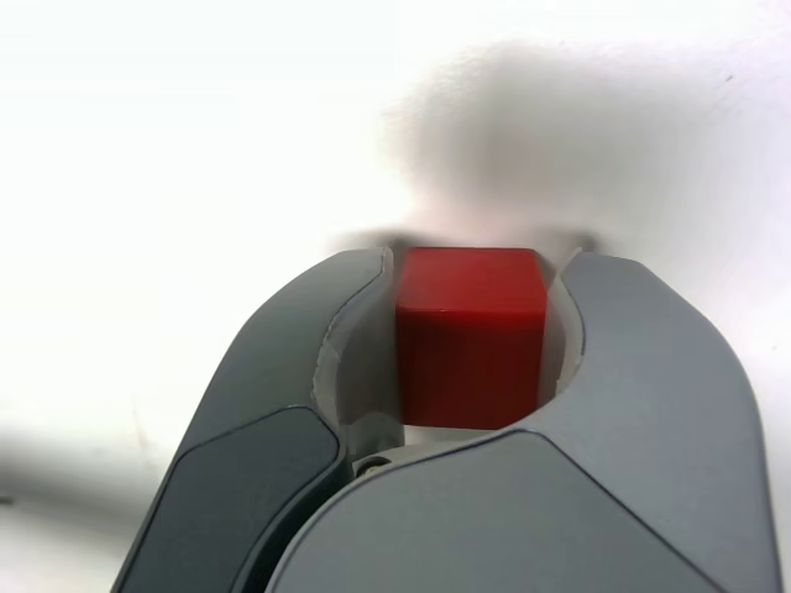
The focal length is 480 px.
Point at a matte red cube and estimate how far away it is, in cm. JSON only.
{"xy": [471, 308], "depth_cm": 12.0}
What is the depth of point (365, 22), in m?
0.134
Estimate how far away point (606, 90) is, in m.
0.134
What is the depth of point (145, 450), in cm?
23.0
